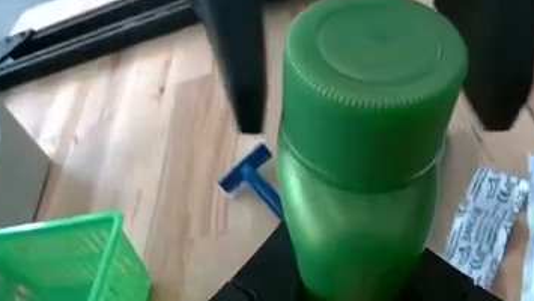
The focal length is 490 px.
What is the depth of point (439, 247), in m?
0.254
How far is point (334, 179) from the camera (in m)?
0.063
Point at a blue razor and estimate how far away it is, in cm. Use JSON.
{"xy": [248, 178], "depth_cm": 31.3}
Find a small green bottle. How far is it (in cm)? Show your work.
Location: (364, 178)
Edges: (279, 183), (435, 206)
Apparent size = sqrt((435 - 279)**2 + (206 - 183)**2) = 158 px
Physical size ~ 2.2 cm
Distance = focal length * physical size / apparent size = 490 * 2.2 / 158 = 6.8 cm
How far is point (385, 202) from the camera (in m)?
0.065
